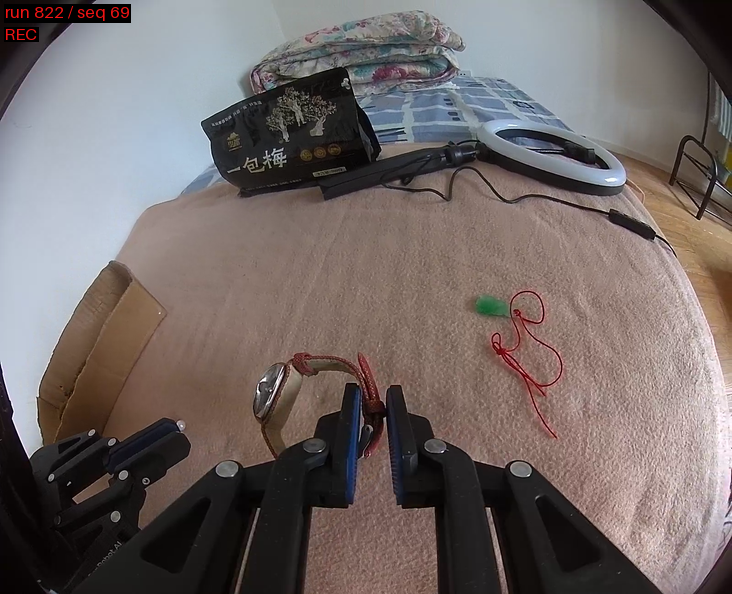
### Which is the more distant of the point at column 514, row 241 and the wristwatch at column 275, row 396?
the point at column 514, row 241

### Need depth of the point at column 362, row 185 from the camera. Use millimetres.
approx. 316 mm

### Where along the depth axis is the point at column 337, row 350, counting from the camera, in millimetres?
approx. 202 mm

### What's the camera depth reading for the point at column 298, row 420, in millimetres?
approx. 176 mm

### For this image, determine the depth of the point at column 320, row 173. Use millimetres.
approx. 338 mm

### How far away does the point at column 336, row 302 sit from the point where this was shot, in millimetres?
approx. 228 mm

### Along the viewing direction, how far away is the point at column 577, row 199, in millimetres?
approx. 250 mm

